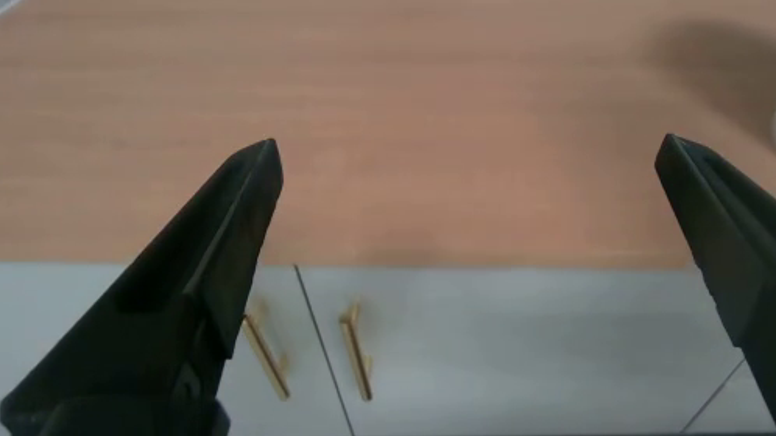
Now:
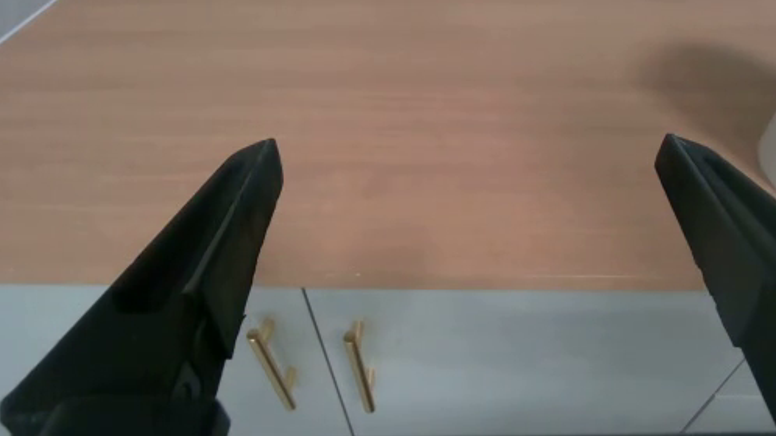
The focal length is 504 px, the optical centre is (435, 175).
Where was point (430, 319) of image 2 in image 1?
[430, 301]
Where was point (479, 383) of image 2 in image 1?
[480, 371]
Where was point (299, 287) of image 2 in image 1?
[292, 264]
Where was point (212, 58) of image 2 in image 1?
[206, 38]
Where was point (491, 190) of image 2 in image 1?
[493, 168]
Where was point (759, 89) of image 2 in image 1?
[769, 68]
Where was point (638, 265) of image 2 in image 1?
[647, 243]
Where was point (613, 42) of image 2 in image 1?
[618, 22]
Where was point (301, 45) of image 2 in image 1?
[297, 25]
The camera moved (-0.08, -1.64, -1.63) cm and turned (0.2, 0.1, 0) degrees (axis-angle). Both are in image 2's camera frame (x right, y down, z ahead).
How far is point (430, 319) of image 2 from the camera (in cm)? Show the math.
Same point in image 1: (430, 301)
Lens distortion: small
Corrected for the turn = (430, 301) rotated by (-0.2, -0.1, 0) degrees = (429, 303)
Shift in y = 303 - 319 = -16 px
Pixels from centre = 303 - 175 = 128 px
Depth = (focal length * move down - pixels from centre * move ahead) / shift = (504 * (-1.64) - 128 * (-1.63)) / (-16) = (-826.56 - (-208.64)) / (-16) = -617.92 / (-16) = 38.6 cm
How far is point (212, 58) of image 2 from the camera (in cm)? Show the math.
Same point in image 1: (206, 38)
Lens distortion: small
Corrected for the turn = (206, 38) rotated by (-0.2, -0.1, 0) degrees = (205, 40)
Shift in y = 40 - 58 = -18 px
Pixels from centre = 40 - 175 = -135 px
Depth = (focal length * move down - pixels from centre * move ahead) / shift = (504 * (-1.64) - (-135) * (-1.63)) / (-18) = (-826.56 - 220.05) / (-18) = -1046.61 / (-18) = 58.1 cm
